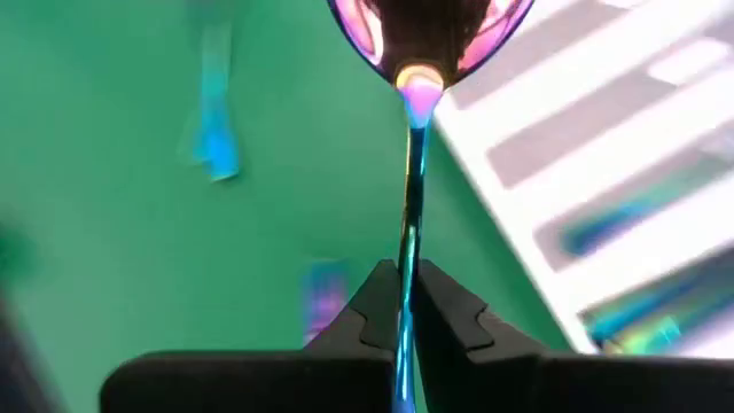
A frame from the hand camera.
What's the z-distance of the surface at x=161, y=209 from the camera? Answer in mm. 252
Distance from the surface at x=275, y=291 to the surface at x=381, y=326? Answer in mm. 193
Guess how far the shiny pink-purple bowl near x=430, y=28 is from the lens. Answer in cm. 8
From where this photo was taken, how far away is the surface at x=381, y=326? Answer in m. 0.07
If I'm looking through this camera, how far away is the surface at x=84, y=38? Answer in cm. 26
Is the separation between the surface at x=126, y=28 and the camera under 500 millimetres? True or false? true
